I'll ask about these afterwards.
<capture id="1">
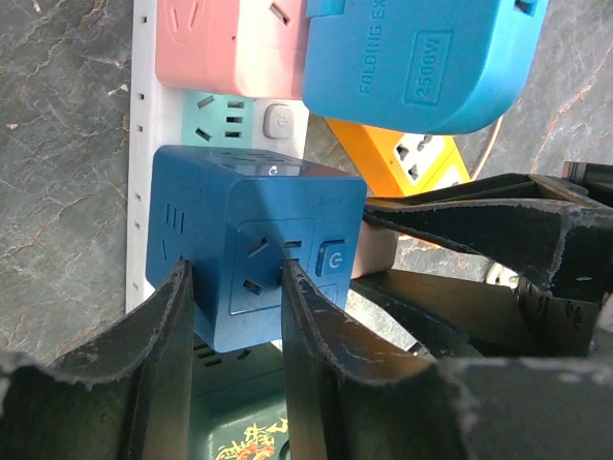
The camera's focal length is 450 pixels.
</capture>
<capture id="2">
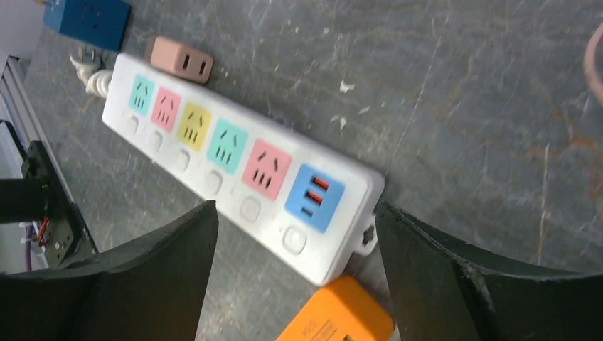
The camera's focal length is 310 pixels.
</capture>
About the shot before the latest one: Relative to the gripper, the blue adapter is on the right.
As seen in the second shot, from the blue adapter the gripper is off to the right.
